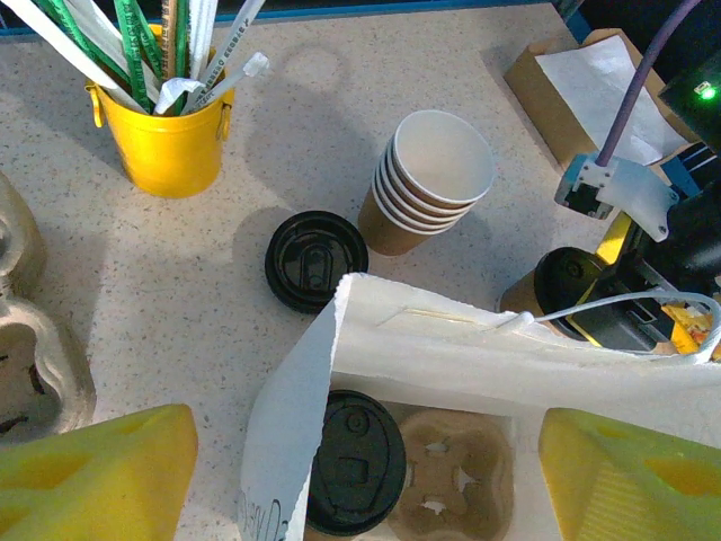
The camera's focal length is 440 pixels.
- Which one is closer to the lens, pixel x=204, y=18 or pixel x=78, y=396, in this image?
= pixel x=78, y=396
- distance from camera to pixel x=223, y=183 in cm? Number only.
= 43.6
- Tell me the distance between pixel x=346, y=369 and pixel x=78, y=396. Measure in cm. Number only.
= 16.9
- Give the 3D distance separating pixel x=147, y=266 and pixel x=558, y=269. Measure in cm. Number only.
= 36.7
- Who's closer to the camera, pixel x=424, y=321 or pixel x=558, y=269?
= pixel x=424, y=321
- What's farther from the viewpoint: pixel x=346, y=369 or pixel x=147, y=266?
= pixel x=147, y=266
